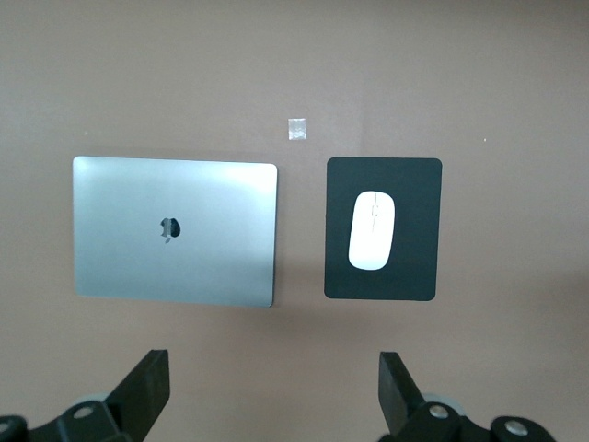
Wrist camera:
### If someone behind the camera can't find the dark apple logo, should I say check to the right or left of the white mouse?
left

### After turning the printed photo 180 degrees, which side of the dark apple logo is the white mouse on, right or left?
left

